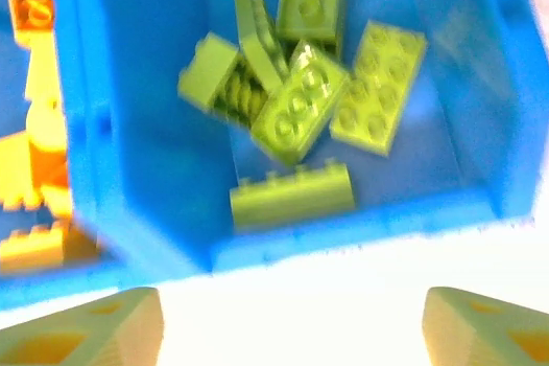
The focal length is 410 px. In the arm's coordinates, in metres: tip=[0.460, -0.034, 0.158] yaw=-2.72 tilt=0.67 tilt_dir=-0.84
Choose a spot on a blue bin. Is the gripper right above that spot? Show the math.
Blue bin: pixel (295, 235)
Going straight down, the gripper lands at: (352, 259)
Gap right in the picture ≈ -0.020 m
Gap up in the picture ≈ 0.014 m
Picture right, in the arm's axes = (cos(yaw), sin(yaw)) = (cos(-2.72), sin(-2.72)) = (-0.912, -0.409)
Picture up, in the arm's axes = (-sin(yaw), cos(yaw)) = (0.409, -0.912)
Move = gap right · picture right + gap up · picture up = -0.020 · (-0.912, -0.409) + 0.014 · (0.409, -0.912) = (0.024, -0.005) m
Target = tip + move = (0.460, -0.034) + (0.024, -0.005) = (0.484, -0.039) m
Length of the move = √(0.024² + (-0.005)²) = 0.025 m
Lined up (within 0.02 m)? 0.025 ≥ 0.02, so no
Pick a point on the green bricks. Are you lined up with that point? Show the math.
Green bricks: pixel (295, 89)
Going straight down, the gripper lands at: (352, 259)
Gap right in the picture ≈ -0.023 m
Gap up in the picture ≈ 0.090 m
Picture right, in the arm's axes = (cos(yaw), sin(yaw)) = (cos(-2.72), sin(-2.72)) = (-0.912, -0.409)
Picture up, in the arm's axes = (-sin(yaw), cos(yaw)) = (0.409, -0.912)
Move = gap right · picture right + gap up · picture up = -0.023 · (-0.912, -0.409) + 0.090 · (0.409, -0.912) = (0.058, -0.073) m
Target = tip + move = (0.460, -0.034) + (0.058, -0.073) = (0.518, -0.107) m
Length of the move = √(0.058² + (-0.073)²) = 0.093 m
Lined up (within 0.02 m)? 0.093 ≥ 0.02, so no
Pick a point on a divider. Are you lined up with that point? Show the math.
Divider: pixel (76, 58)
Going straight down, the gripper lands at: (352, 259)
Gap right in the picture ≈ -0.091 m
Gap up in the picture ≈ 0.083 m
Picture right, in the arm's axes = (cos(yaw), sin(yaw)) = (cos(-2.72), sin(-2.72)) = (-0.912, -0.409)
Picture up, in the arm's axes = (-sin(yaw), cos(yaw)) = (0.409, -0.912)
Move = gap right · picture right + gap up · picture up = -0.091 · (-0.912, -0.409) + 0.083 · (0.409, -0.912) = (0.117, -0.038) m
Target = tip + move = (0.460, -0.034) + (0.117, -0.038) = (0.577, -0.072) m
Length of the move = √(0.117² + (-0.038)²) = 0.123 m
Lined up (within 0.02 m)? 0.123 ≥ 0.02, so no
